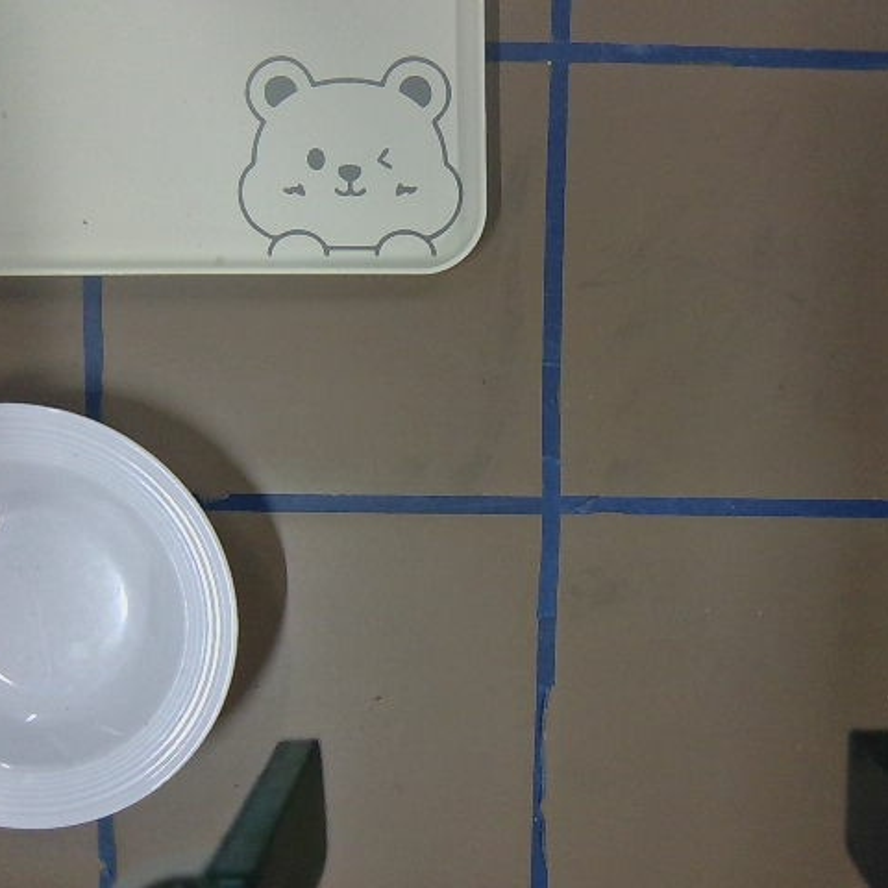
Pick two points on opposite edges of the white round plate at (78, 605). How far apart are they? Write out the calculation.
Actual span ≈ 21.7 cm
Opposite edges: (78, 417), (78, 822)
Span in the image = 822 − 417 = 405 px
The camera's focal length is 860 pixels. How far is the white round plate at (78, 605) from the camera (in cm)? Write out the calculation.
Distance from the camera = focal length × actual span ÷ span in the image = 860 × 21.7 ÷ 405 = 46.1 cm
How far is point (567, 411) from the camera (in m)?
0.466
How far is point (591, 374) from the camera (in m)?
0.464
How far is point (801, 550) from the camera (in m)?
0.477
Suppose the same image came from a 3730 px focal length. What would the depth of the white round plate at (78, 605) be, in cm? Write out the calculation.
Distance from the camera = focal length × actual span ÷ span in the image = 3730 × 21.7 ÷ 405 = 199.9 cm
